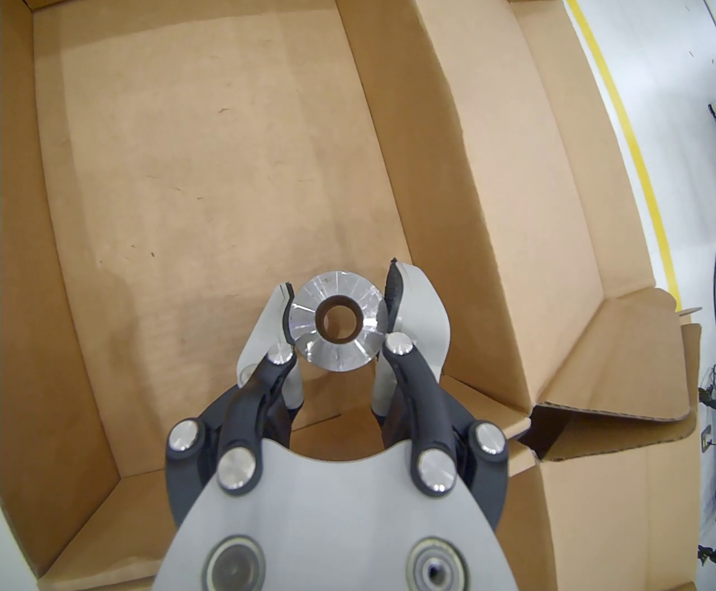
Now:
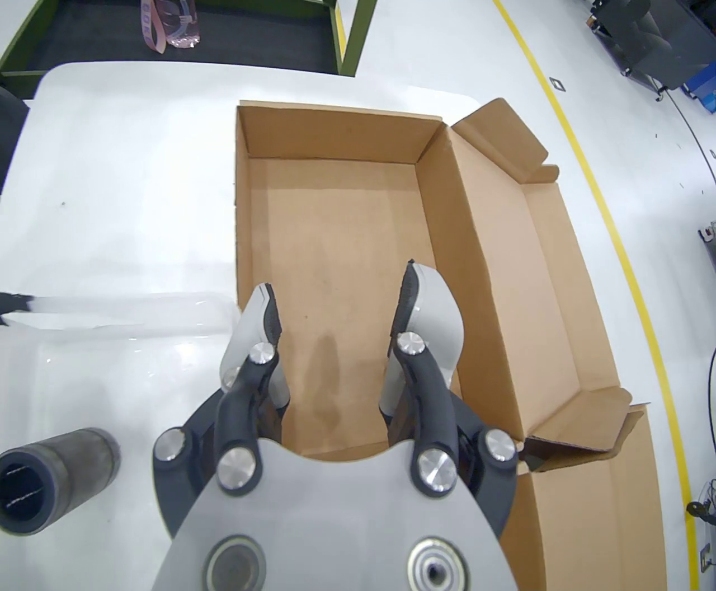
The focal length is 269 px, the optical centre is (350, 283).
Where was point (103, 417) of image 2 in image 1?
out of view
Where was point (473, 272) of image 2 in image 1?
[428, 121]
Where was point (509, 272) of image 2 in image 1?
[498, 117]
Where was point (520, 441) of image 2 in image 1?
[525, 413]
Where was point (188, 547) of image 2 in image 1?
on the gripper
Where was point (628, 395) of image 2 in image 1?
[670, 299]
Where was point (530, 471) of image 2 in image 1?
[538, 461]
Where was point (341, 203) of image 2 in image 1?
[191, 48]
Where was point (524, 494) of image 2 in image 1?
[529, 485]
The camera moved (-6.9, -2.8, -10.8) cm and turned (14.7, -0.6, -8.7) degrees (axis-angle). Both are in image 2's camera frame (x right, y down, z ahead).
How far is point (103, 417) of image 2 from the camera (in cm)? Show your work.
Match in image 1: out of view, so can't triangulate
Depth by eye ≈ 20.9 cm
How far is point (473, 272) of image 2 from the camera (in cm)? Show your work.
Match in image 1: (428, 121)
Lens distortion: small
Corrected for the turn = (428, 121) rotated by (-14.7, 0.6, 8.7) degrees = (439, 215)
Parallax in y = 215 - 272 = -57 px
Pixels from centre = 215 - 283 = -68 px
Depth = (focal length · move down - pixels from centre · move ahead) / parallax = (269 · (-2.8) - (-68) · (-10.8)) / (-57) = (-753.2 - 734.4) / (-57) = -1487.6 / (-57) = 26.1 cm
